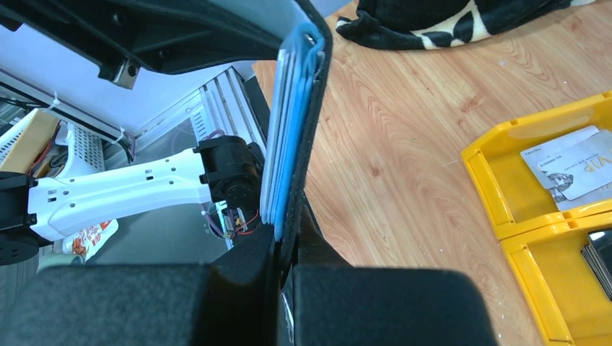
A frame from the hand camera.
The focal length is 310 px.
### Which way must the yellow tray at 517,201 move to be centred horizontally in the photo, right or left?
left

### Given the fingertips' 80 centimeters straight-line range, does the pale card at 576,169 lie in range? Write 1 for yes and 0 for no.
1

